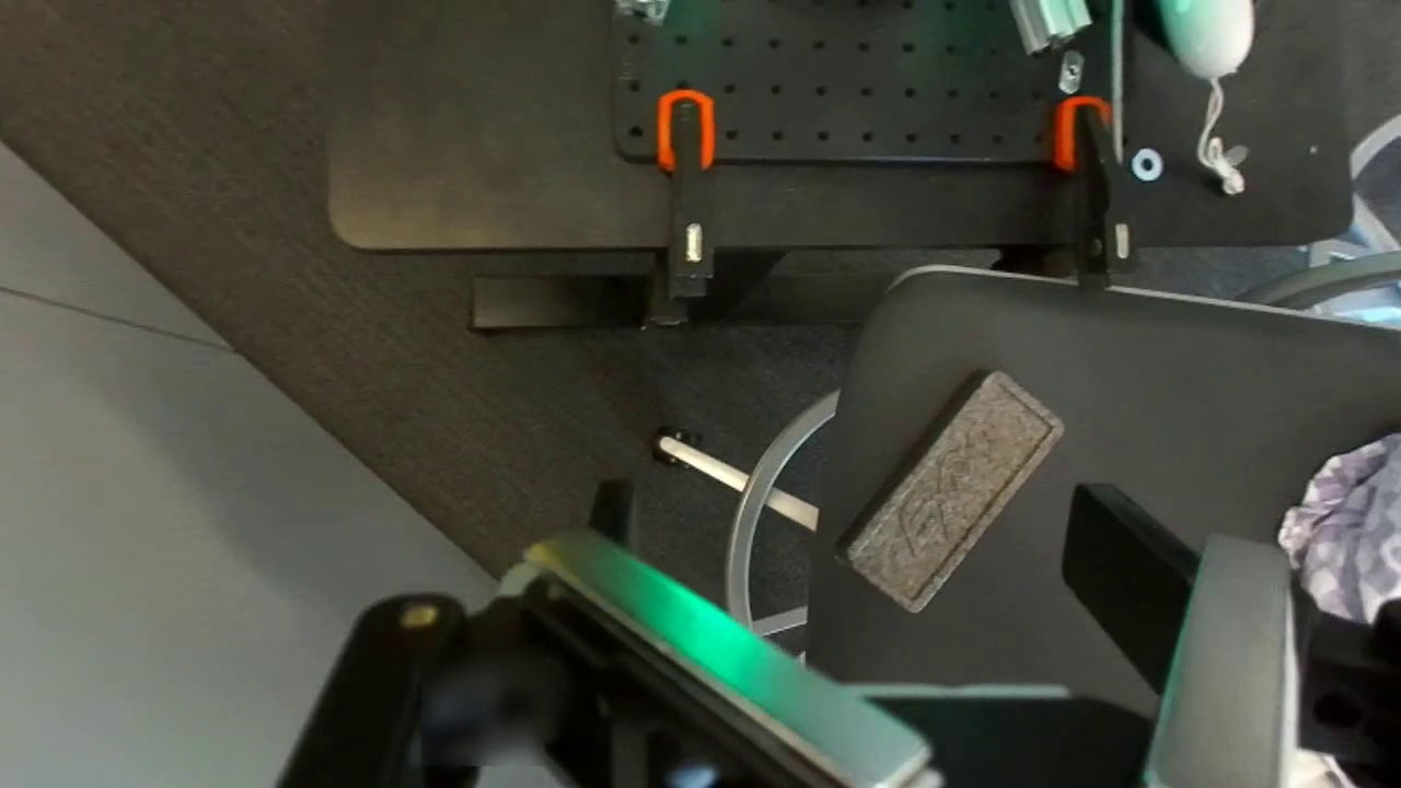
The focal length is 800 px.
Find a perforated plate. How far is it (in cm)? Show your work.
Location: (848, 80)
Edges: (615, 80), (1056, 80)
Size in the image = 1056 - 615 = 441 px
Actual size ≈ 25.5 cm
Depth = focal length * actual size / size in the image = 800 * 25.5 / 441 = 46.3 cm
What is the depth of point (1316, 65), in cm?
49.3
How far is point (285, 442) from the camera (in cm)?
91.1
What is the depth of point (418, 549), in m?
0.958
